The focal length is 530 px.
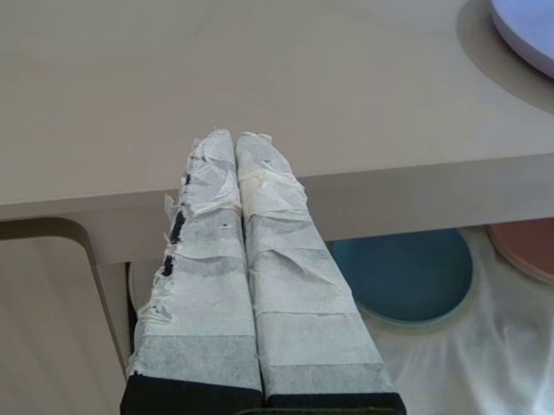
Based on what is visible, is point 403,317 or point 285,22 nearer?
point 285,22

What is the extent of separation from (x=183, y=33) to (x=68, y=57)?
99 mm

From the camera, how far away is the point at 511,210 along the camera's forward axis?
465 millimetres

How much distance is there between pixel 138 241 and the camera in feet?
1.294

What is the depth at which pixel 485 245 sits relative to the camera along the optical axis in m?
0.868

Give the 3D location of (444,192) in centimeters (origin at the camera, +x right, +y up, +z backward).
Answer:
(12.0, 1.2, -41.2)

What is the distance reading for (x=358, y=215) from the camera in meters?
0.413

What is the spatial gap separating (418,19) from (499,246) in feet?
1.588

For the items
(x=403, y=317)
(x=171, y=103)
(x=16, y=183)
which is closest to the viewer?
(x=16, y=183)

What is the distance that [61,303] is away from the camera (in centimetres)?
41.8

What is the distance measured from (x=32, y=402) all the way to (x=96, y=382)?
0.088 meters

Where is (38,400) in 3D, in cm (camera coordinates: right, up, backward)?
(-27.3, -22.2, -58.0)

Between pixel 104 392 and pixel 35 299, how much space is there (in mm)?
237

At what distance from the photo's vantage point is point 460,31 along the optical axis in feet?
1.569

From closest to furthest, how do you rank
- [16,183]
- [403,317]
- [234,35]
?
[16,183] < [234,35] < [403,317]

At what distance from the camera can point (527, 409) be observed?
88.3cm

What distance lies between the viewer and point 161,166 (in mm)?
344

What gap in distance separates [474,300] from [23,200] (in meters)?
0.674

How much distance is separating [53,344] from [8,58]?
26.3 cm

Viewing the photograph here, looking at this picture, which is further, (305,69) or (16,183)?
(305,69)

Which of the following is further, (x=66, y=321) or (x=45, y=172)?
(x=66, y=321)

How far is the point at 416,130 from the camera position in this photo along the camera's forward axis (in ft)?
1.292

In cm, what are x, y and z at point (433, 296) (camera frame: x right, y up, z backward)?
(21.9, -12.6, -80.9)
